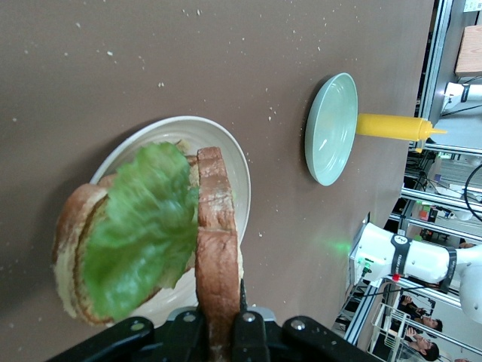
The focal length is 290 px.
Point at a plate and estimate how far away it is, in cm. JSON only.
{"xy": [334, 112], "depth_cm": 53.5}
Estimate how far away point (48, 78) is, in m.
0.184
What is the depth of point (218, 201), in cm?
15.0
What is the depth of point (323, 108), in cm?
49.6
